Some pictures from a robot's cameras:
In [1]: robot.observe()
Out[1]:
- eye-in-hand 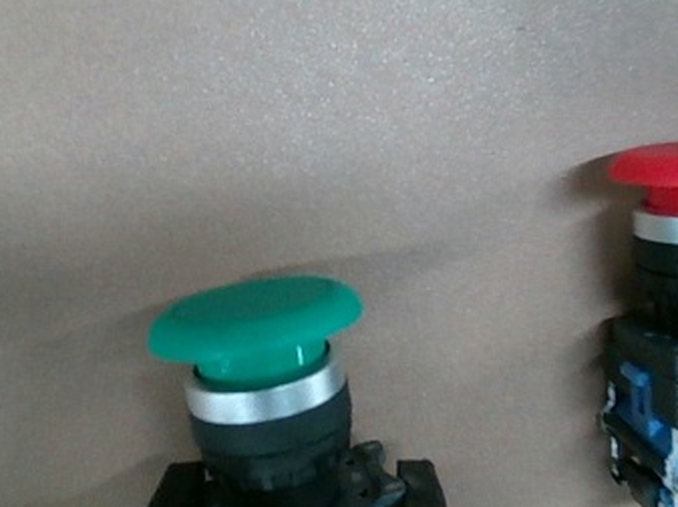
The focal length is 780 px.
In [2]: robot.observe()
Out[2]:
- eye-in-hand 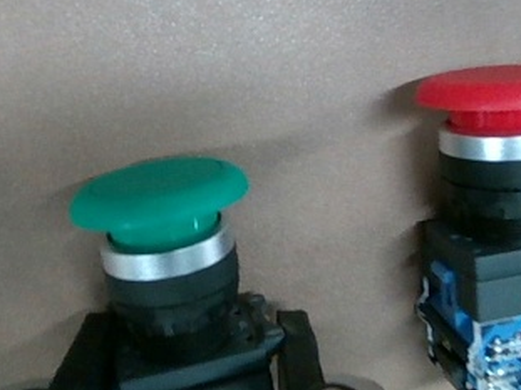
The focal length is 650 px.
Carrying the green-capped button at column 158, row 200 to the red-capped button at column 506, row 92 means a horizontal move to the right in the frame.
